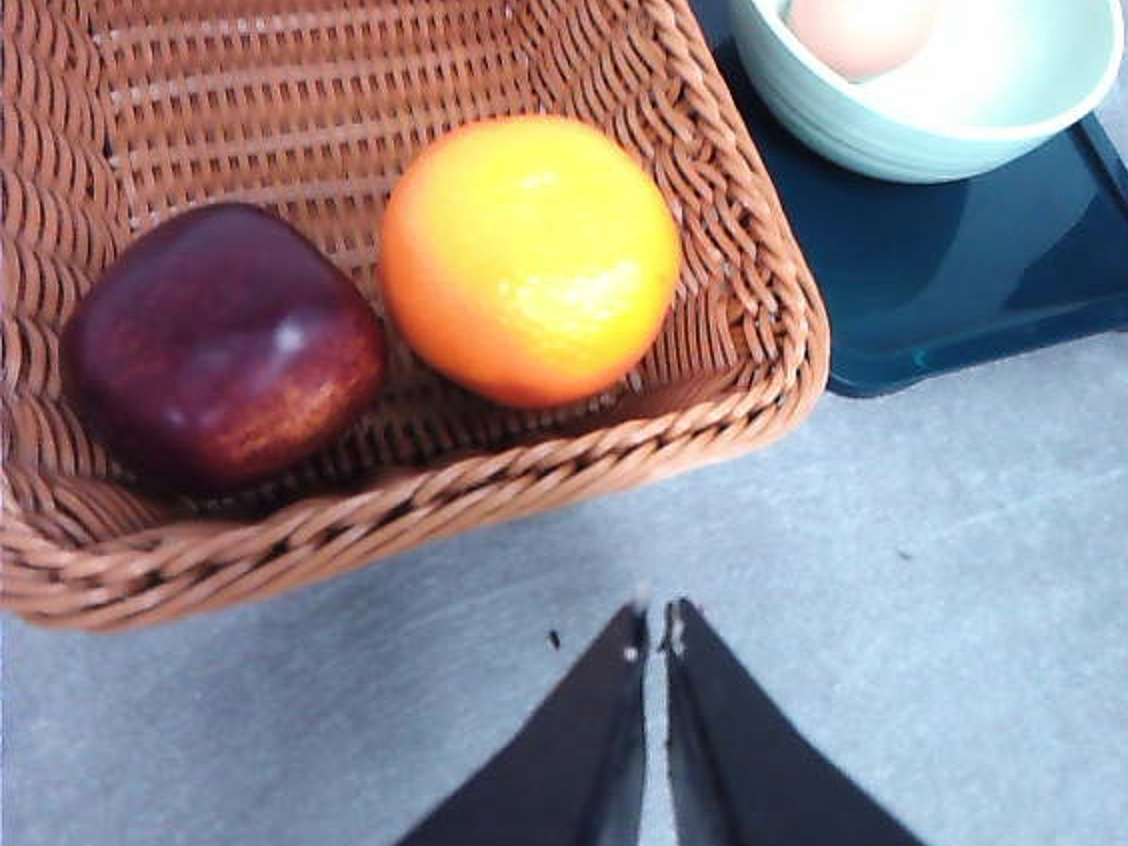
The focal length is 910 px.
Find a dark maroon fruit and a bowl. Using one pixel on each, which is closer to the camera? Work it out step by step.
Dark maroon fruit: at (225, 353), depth ≈ 19.0 cm
Bowl: at (1021, 61), depth ≈ 34.2 cm
Depths: 19.0 < 34.2
Answer: dark maroon fruit
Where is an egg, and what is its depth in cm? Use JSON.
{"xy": [865, 13], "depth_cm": 33.3}
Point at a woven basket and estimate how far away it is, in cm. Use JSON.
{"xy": [277, 77], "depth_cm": 28.4}
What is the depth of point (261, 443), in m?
0.20
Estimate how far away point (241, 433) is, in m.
0.19
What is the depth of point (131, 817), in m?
0.21
